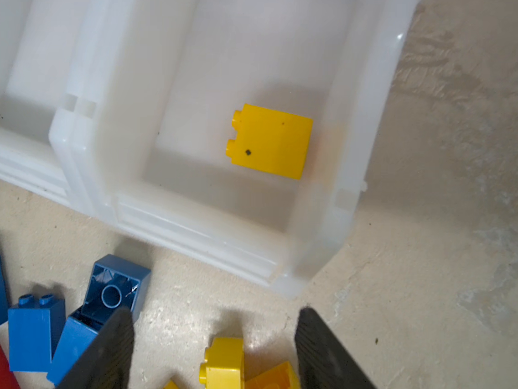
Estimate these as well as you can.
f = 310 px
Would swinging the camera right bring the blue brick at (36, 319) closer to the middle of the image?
no
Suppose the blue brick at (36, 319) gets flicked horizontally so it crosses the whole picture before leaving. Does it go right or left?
right
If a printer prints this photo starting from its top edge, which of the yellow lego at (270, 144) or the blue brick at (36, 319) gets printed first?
the yellow lego
